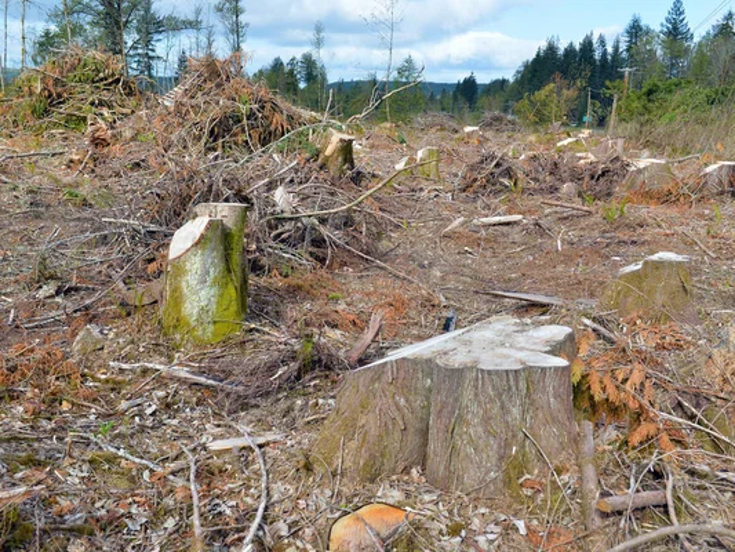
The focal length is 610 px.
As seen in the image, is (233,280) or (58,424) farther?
(233,280)

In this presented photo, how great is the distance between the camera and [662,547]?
224cm

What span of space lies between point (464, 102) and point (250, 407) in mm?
39716

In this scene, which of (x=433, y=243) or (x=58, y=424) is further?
(x=433, y=243)

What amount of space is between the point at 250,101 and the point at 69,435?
25.2 feet

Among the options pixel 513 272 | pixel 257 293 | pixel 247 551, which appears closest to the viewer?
pixel 247 551

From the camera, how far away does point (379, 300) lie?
531 cm

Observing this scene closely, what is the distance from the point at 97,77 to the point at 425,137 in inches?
339

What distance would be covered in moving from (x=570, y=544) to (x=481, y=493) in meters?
0.37

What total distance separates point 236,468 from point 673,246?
6028mm

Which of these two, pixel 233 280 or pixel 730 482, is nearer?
pixel 730 482

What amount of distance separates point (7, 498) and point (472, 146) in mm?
14017

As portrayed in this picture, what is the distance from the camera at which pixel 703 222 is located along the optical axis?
8.26 m

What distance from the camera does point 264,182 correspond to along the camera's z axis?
20.2ft

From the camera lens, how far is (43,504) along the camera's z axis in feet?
7.81

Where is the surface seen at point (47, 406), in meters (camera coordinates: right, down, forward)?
(-1.77, 0.72, 3.33)

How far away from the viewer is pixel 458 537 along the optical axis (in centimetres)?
232

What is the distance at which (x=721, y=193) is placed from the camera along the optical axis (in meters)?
9.84

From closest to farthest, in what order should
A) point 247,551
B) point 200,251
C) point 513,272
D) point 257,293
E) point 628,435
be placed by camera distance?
point 247,551, point 628,435, point 200,251, point 257,293, point 513,272

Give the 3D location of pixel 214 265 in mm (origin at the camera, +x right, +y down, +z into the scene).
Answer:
(-1028, -70, 4065)

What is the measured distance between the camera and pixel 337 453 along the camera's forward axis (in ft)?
8.76

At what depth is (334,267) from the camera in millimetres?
6210

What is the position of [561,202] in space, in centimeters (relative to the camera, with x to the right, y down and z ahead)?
(296, -113, 933)
